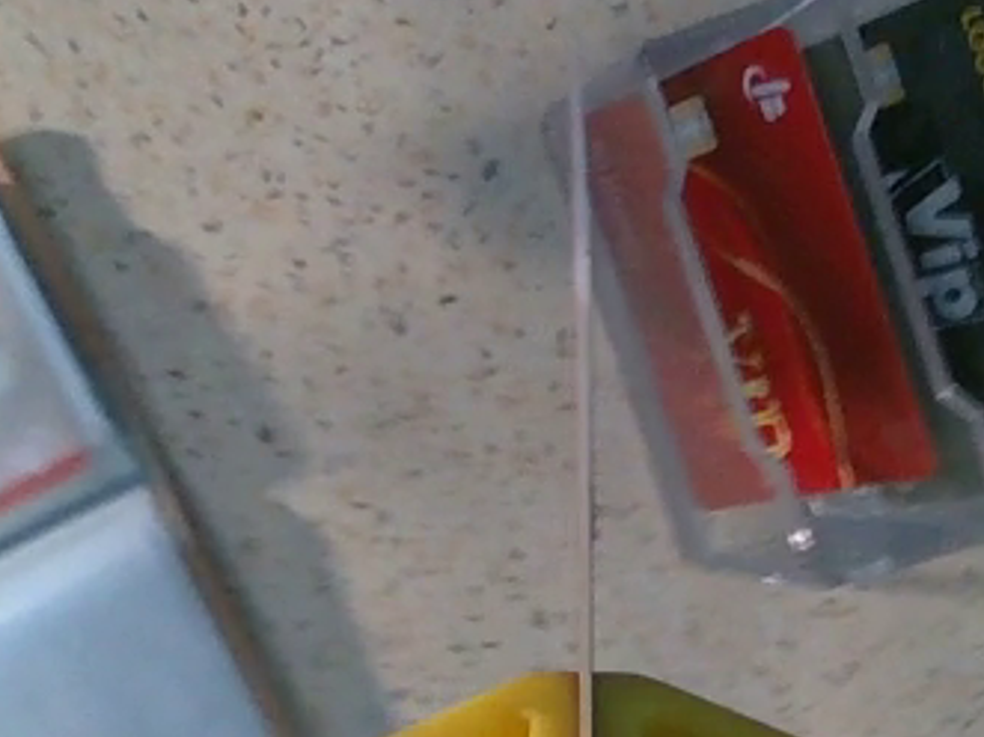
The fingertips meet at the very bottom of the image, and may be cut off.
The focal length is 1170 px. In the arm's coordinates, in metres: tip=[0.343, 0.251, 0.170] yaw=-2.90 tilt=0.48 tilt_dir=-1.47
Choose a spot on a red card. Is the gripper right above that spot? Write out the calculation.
Red card: pixel (827, 387)
Where the gripper would land: (532, 479)
Error right in the image ~ 0.054 m
Error up in the image ~ 0.021 m
Image right, in the arm's axes = (cos(yaw), sin(yaw)) = (cos(-2.90), sin(-2.90)) = (-0.971, -0.239)
Image up, in the arm's axes = (-sin(yaw), cos(yaw)) = (0.239, -0.971)
Move = error right * image right + error up * image up = 0.054 * (-0.971, -0.239) + 0.021 * (0.239, -0.971) = (-0.047, -0.033) m
Target = tip + move = (0.343, 0.251) + (-0.047, -0.033) = (0.296, 0.218) m
Distance to move = sqrt((-0.047)**2 + (-0.033)**2) = 0.057 m
Lined up (within 0.02 m)? 0.057 >= 0.02, so no
